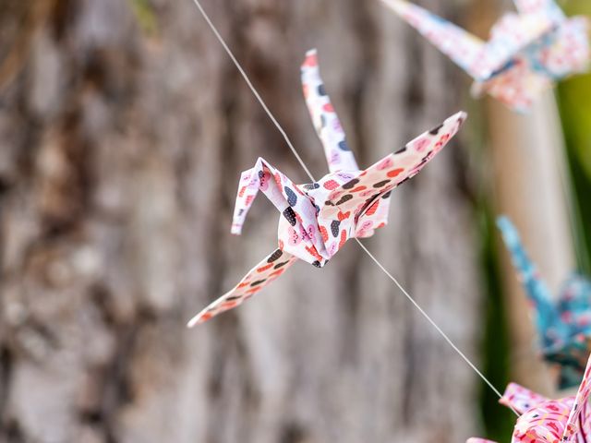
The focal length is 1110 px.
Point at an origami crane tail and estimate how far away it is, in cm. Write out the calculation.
Pixel: (325, 117)
Endpoints: (306, 53), (343, 170)
Apparent size = √((343 - 306)² + (170 - 53)²) = 123 px
True size ≈ 4.6 cm
Distance from the camera = focal length · true size / apparent size = 1110 · 4.6 / 123 = 41.5 cm
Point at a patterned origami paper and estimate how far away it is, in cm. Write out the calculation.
Pixel: (324, 197)
Endpoints: (188, 324), (463, 113)
Apparent size = √((463 - 188)² + (324 - 113)²) = 347 px
True size ≈ 11.9 cm
Distance from the camera = focal length · true size / apparent size = 1110 · 11.9 / 347 = 38.1 cm
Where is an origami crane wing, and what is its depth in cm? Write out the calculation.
Pixel: (389, 172)
Endpoints: (319, 218), (464, 118)
Apparent size = √((464 - 319)² + (218 - 118)²) = 176 px
True size ≈ 5.8 cm
Distance from the camera = focal length · true size / apparent size = 1110 · 5.8 / 176 = 36.6 cm
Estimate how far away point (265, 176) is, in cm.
37.6
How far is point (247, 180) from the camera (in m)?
0.37
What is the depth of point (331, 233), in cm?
38.4
